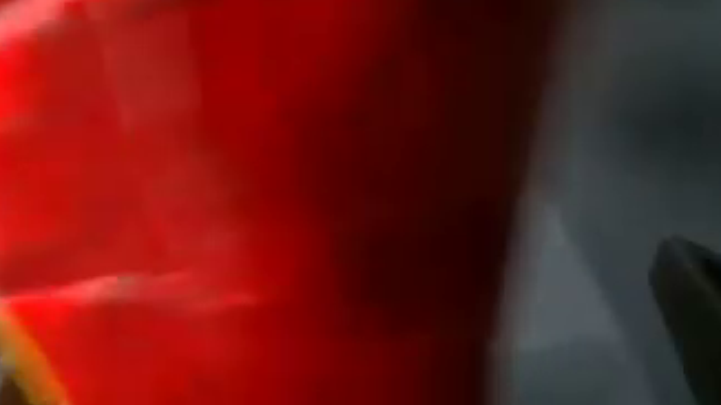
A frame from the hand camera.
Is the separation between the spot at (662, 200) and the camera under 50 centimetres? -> yes
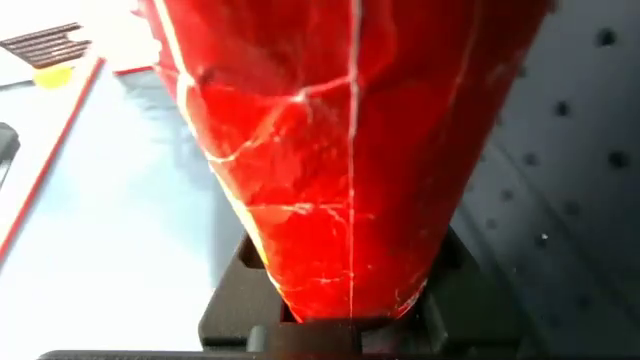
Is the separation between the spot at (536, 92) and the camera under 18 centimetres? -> yes
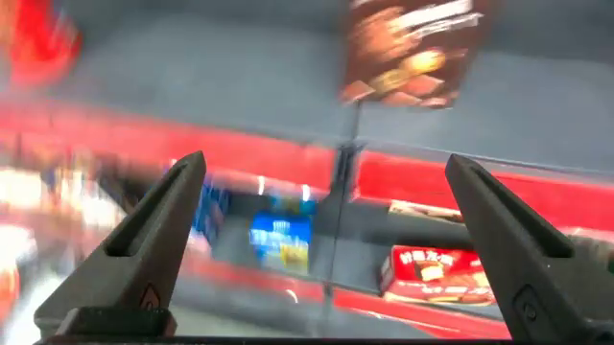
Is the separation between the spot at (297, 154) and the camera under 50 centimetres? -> yes
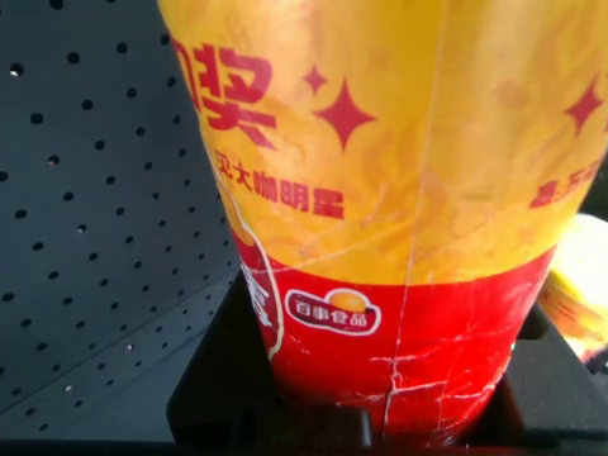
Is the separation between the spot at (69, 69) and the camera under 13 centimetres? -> no
